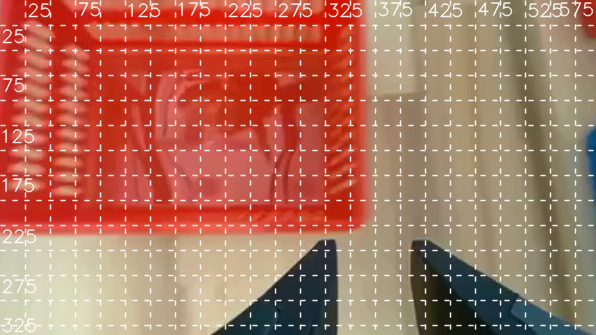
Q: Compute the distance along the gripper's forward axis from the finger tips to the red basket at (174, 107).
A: approx. 0.138m
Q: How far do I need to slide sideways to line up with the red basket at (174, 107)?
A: 0.097m to the left
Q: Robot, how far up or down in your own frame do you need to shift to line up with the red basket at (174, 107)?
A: 0.008m up
